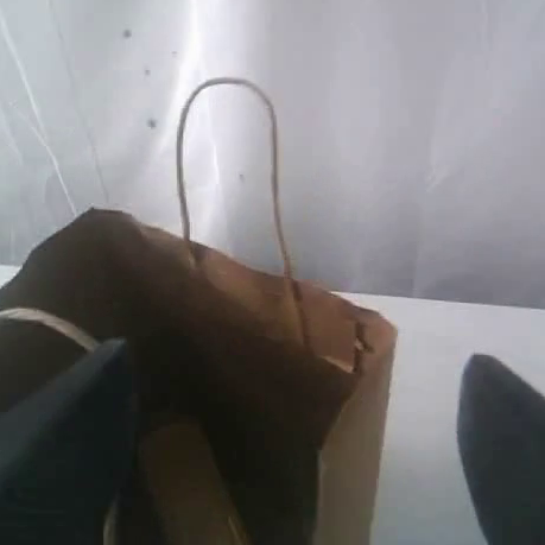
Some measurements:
The remaining forward travel before the fingers are even with the bag at 298,343 is 189 mm.
